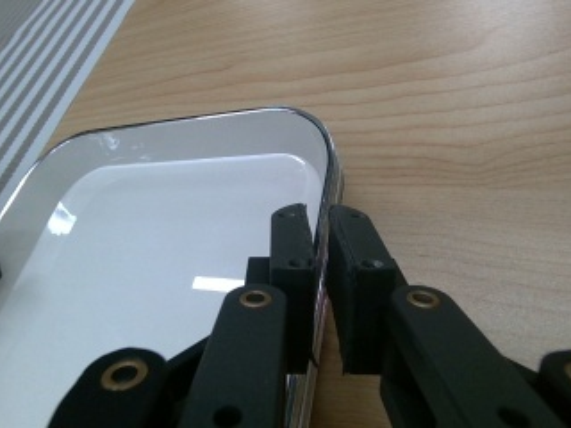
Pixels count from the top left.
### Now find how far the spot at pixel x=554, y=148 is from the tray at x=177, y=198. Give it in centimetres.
The distance is about 14.6 centimetres.

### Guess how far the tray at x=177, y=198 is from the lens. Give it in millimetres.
About 171 millimetres.

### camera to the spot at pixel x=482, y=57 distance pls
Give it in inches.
Depth: 6.4 inches.

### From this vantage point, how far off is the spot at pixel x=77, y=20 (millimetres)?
The camera is 339 millimetres from the spot at pixel x=77, y=20.

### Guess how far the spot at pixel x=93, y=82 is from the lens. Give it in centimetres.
26.9 centimetres.

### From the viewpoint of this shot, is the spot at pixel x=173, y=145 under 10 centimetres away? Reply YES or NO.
NO

